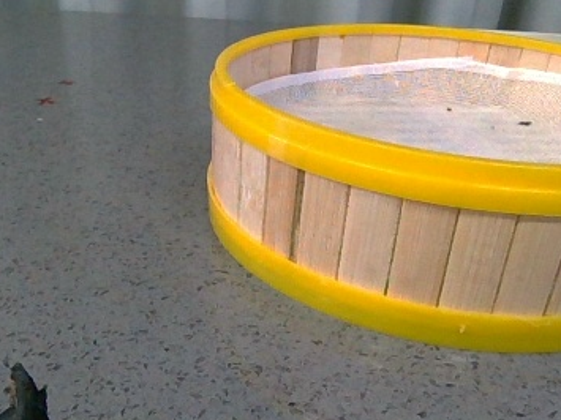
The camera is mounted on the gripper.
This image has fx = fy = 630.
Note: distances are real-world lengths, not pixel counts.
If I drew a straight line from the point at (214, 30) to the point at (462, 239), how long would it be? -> 0.564 meters
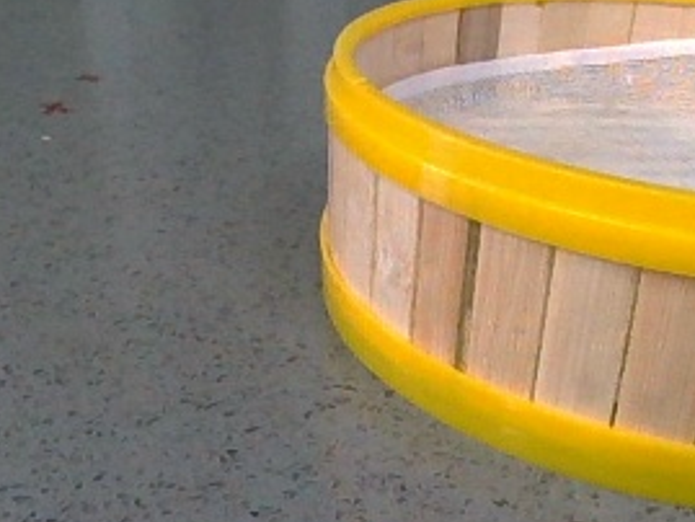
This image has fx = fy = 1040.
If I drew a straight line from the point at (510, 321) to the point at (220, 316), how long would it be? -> 0.098 meters
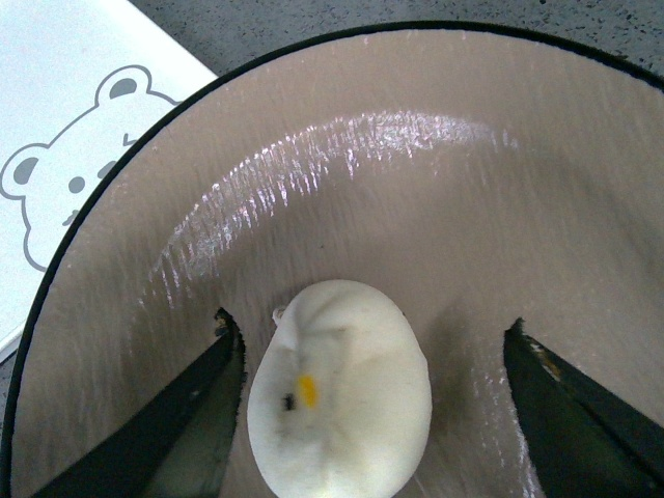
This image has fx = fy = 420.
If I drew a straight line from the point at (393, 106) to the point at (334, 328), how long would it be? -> 0.082 meters
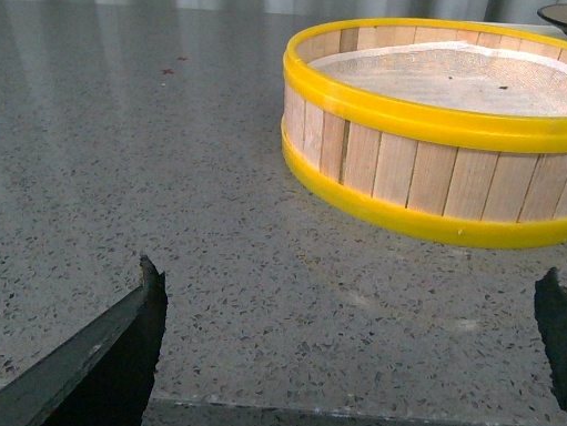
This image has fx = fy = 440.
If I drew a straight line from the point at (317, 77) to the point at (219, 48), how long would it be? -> 0.345 meters
